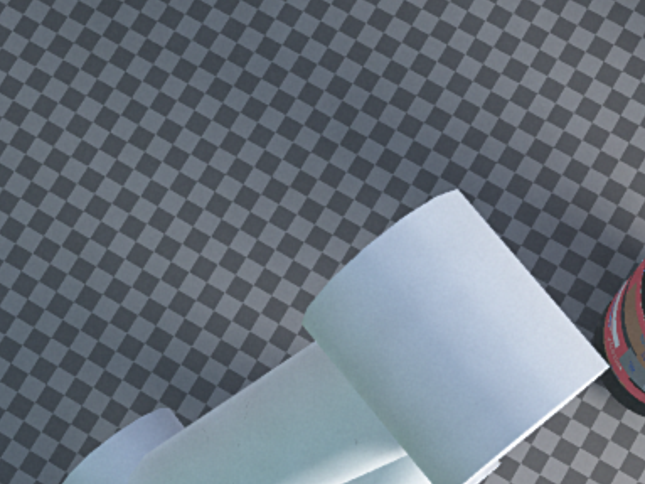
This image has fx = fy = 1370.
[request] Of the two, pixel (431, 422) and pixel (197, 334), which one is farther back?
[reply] Pixel (197, 334), I'd say.
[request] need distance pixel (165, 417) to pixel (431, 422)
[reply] It comes to 12.2 inches.
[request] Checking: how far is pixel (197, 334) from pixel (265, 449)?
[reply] About 11.1 inches.
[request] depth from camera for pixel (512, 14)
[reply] That's 34.6 inches.
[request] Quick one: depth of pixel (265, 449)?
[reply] Somewhere near 22.1 inches.
